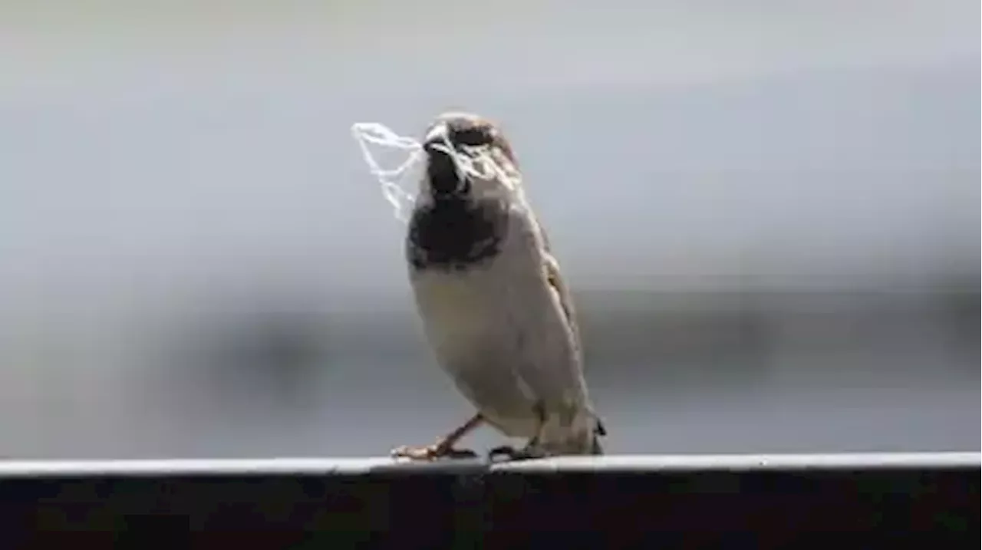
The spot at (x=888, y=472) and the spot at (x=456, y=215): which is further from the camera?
The spot at (x=456, y=215)
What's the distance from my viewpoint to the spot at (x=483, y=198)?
About 866 mm
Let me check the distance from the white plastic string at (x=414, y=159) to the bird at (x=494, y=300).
About 61 mm
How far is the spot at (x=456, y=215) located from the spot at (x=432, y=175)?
About 18 mm
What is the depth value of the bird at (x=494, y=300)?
About 860 mm
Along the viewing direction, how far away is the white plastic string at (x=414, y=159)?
About 825 mm
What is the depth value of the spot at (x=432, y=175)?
About 846 mm
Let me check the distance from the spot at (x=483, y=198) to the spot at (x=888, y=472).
About 287 mm
